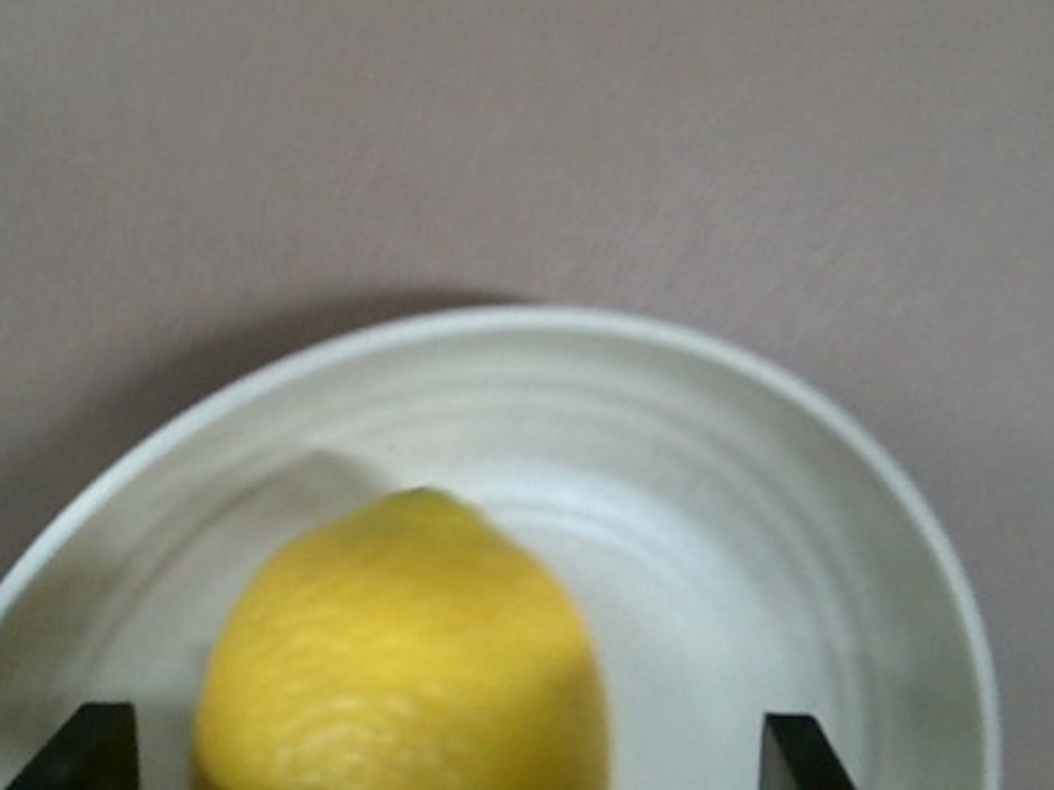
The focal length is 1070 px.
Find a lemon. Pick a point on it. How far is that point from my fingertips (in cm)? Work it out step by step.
Where the fingertips would meet: pixel (450, 764), depth ≈ 16.4 cm
Lemon: pixel (397, 750), depth ≈ 13.6 cm
Ahead = object depth − fingertip depth = 13.6 − 16.4 = -2.8 cm
Right of the fingertips ≈ -0.5 cm
Down from the fingertips ≈ -1.3 cm
Distance = √(ahead² + right² + down²) = √((-2.8)² + (-0.5)² + (-1.3)²) = 3.1 cm
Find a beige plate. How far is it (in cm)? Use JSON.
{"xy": [840, 568], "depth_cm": 19.8}
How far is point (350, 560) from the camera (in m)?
0.150
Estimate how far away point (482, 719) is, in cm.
14.0
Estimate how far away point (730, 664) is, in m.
0.206
